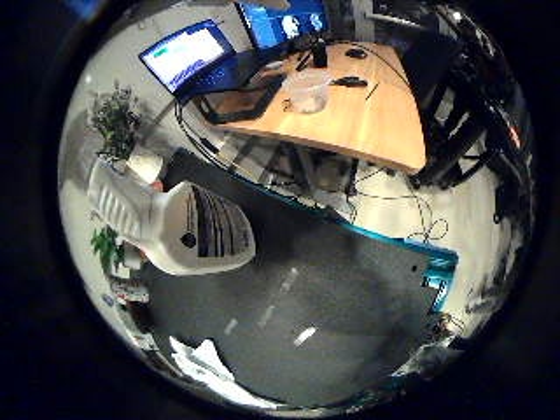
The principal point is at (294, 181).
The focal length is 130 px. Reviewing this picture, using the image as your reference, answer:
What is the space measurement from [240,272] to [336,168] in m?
1.014

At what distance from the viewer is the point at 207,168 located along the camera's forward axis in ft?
0.981

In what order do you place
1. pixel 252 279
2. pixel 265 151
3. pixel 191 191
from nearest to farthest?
pixel 191 191
pixel 252 279
pixel 265 151

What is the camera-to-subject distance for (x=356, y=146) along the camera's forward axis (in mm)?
242

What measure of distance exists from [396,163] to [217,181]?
37.2 centimetres

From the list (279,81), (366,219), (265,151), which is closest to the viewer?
(279,81)

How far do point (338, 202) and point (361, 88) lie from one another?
2.479 ft

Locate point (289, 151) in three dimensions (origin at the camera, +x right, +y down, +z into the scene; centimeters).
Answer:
(-3.2, -10.2, 50.9)

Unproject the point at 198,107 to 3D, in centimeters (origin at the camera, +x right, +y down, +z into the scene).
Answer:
(-33.9, -23.8, 34.6)

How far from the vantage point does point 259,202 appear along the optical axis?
22.1cm

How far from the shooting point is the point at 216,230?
4.80 inches

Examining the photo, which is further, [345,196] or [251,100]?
[345,196]

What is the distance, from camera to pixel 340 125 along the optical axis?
10.91 inches

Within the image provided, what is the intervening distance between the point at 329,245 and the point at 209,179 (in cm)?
29.5

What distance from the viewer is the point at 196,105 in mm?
338

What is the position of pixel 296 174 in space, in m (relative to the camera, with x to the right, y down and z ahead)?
(-0.006, -0.017, 0.678)

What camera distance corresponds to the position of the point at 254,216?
21.1 cm

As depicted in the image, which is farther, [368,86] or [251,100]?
[251,100]

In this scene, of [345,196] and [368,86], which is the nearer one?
[368,86]

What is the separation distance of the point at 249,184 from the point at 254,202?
4.0 centimetres

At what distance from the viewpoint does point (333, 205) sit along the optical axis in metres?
0.924

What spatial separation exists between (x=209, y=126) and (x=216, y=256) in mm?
672

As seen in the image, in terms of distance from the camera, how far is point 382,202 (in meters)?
0.887
